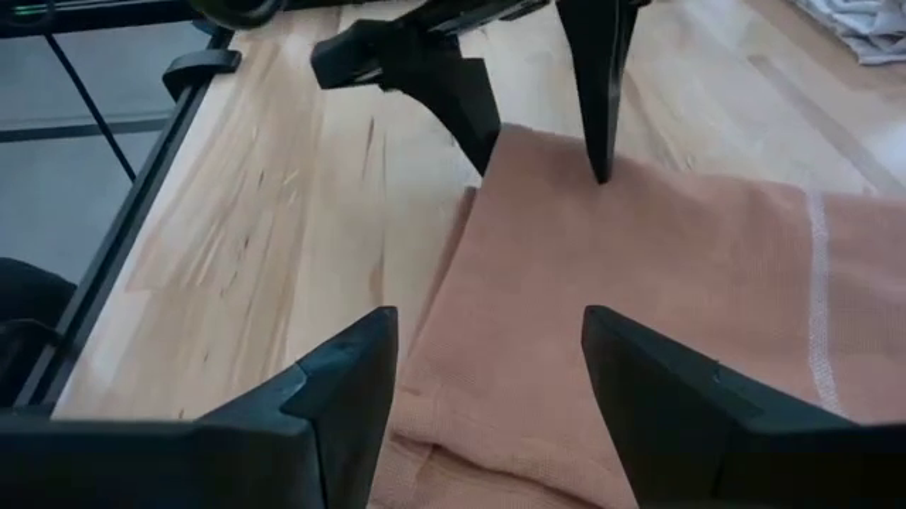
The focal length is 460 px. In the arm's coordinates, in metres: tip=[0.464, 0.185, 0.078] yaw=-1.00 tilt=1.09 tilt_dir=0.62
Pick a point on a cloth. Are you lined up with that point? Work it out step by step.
Cloth: pixel (753, 267)
Spot straight below the gripper: (505, 453)
Error right in the picture ≈ 0.125 m
Error up in the picture ≈ 0.081 m
Picture right, in the arm's axes = (cos(yaw), sin(yaw)) = (cos(-1.00), sin(-1.00)) = (0.540, -0.841)
Picture up, in the arm's axes = (-sin(yaw), cos(yaw)) = (0.841, 0.540)
Move = error right * picture right + error up * picture up = 0.125 * (0.540, -0.841) + 0.081 * (0.841, 0.540) = (0.136, -0.061) m
New position = tip + move = (0.464, 0.185) + (0.136, -0.061) = (0.600, 0.124) m
Length of the move = sqrt(0.136^2 + (-0.061)^2) = 0.149 m
Lined up (within 0.02 m)? 0.149 >= 0.02, so no
